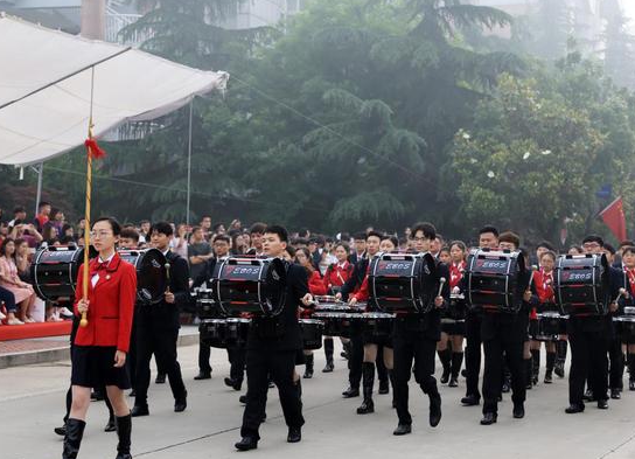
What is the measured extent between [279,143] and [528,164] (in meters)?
9.25

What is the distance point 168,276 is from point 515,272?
3.52m

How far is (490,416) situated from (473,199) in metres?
26.9

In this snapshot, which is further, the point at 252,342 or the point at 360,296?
the point at 360,296

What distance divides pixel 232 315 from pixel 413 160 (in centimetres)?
2962

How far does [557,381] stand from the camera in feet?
48.9

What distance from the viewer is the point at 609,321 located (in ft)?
39.7

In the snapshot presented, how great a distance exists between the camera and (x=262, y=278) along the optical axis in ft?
30.5

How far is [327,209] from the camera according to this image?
4216 centimetres

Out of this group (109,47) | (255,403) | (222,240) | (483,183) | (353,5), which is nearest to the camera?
(255,403)

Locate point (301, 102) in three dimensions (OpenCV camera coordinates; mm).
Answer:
(-589, -4755, 41443)

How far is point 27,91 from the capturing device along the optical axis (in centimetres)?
1745

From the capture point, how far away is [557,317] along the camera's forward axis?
44.2 ft

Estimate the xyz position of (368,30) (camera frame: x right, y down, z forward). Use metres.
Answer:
(1.92, -7.51, 41.98)

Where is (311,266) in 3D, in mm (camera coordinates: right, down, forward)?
(-92, 533, 15802)

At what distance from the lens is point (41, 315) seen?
1897 cm

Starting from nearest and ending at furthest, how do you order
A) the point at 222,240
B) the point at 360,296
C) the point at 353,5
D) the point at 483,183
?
the point at 360,296 < the point at 222,240 < the point at 483,183 < the point at 353,5

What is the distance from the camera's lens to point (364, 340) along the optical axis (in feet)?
39.3

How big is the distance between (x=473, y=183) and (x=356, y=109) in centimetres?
493

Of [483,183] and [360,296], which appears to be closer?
[360,296]

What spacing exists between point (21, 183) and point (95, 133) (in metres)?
13.9

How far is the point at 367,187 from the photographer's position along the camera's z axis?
134 ft

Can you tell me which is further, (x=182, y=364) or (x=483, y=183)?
(x=483, y=183)
